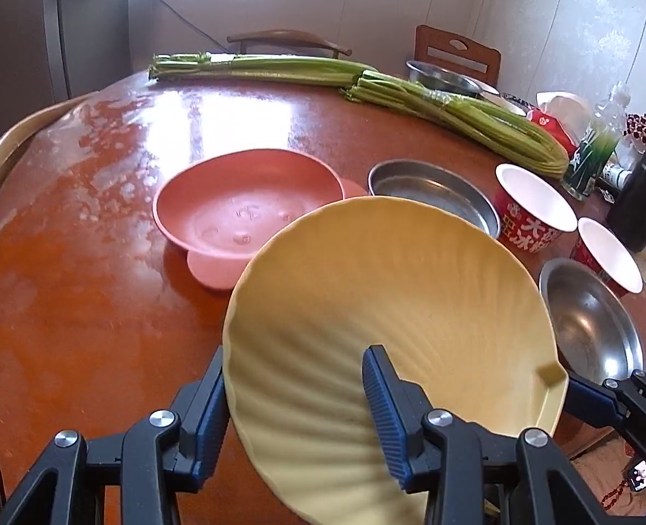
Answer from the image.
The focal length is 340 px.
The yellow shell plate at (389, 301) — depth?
15.2 cm
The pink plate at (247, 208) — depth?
27.2 cm
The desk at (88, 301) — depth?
18.8 cm
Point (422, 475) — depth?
6.5 cm
